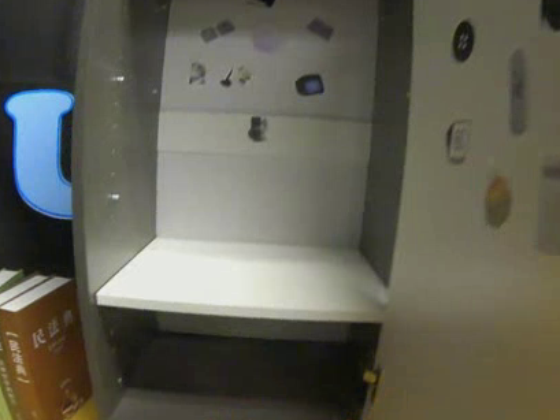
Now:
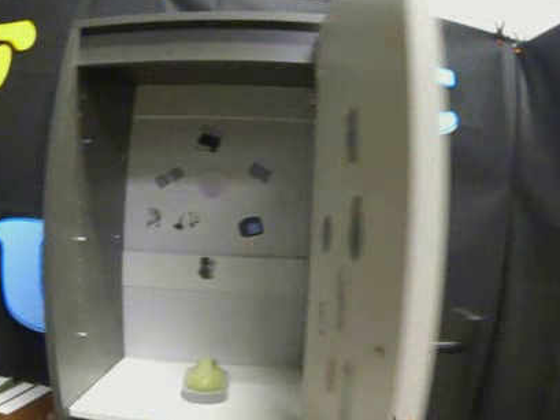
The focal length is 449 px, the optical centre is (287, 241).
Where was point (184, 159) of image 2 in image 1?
[234, 13]
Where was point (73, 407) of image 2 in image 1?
[100, 292]
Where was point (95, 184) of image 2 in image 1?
[136, 28]
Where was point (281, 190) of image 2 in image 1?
[344, 48]
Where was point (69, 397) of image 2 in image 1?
[95, 282]
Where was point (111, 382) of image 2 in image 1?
[144, 263]
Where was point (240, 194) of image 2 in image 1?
[298, 50]
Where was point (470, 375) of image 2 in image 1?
hidden
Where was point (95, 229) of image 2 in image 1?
[132, 80]
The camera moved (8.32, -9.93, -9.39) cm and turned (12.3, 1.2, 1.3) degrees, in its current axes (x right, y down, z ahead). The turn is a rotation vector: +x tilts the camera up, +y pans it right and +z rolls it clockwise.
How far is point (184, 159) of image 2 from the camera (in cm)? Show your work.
Match in image 1: (234, 13)
Lens distortion: too large to triangulate
Depth ~ 81.4 cm
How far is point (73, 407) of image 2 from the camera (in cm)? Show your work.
Match in image 1: (100, 292)
Lens distortion: too large to triangulate
Depth ~ 54.9 cm
